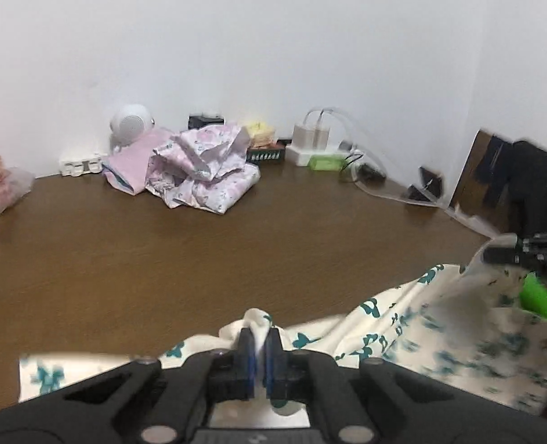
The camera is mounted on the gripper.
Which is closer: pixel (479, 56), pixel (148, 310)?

Pixel (148, 310).

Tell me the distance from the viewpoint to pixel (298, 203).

Approx. 546 millimeters.

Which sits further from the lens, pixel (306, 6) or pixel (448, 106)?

Pixel (448, 106).

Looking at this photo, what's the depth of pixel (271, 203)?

Approx. 533 millimeters.

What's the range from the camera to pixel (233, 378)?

Approx. 89 millimeters.

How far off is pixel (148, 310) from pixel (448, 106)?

Approx. 1250 millimeters.

